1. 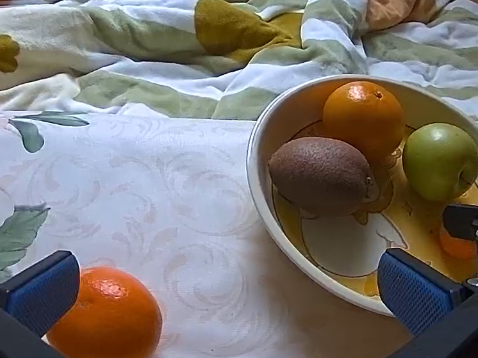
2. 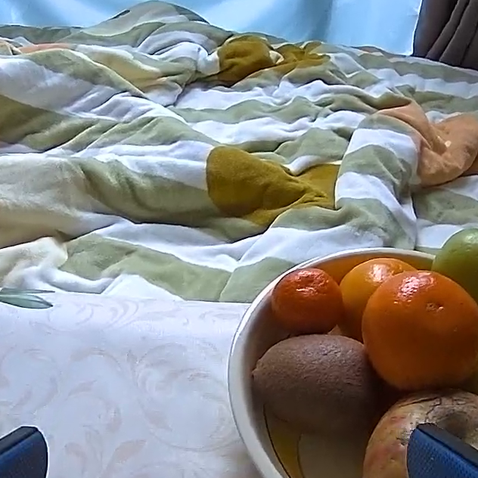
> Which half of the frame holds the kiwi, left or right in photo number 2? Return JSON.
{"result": "right"}
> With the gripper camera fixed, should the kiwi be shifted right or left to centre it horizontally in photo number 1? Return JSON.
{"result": "left"}
